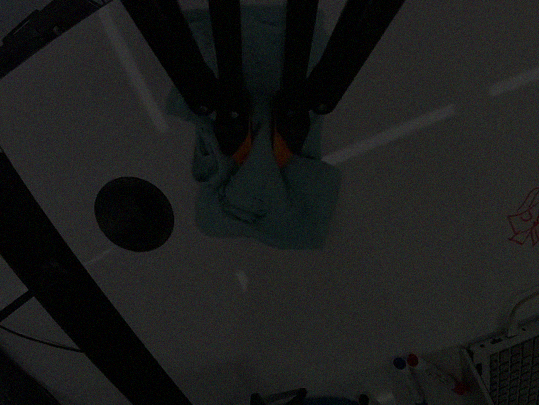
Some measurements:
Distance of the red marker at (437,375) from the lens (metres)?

It's 0.271 metres away.

